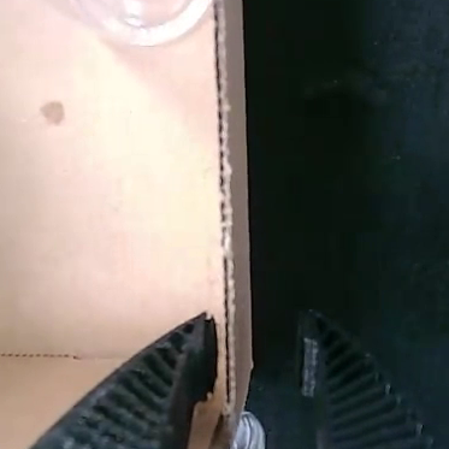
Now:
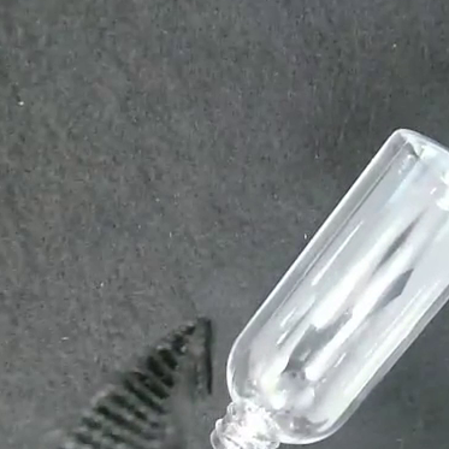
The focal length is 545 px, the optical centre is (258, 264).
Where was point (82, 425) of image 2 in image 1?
on the gripper
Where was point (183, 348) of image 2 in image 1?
on the gripper
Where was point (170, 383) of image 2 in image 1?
on the gripper
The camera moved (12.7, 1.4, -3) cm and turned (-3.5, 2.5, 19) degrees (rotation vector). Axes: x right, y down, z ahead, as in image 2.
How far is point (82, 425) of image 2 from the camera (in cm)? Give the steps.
Match in image 1: it moves with the camera, so can't triangulate
Depth by eye: about 9.4 cm
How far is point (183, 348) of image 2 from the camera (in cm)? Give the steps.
Match in image 1: it moves with the camera, so can't triangulate
Depth by eye: about 11.9 cm
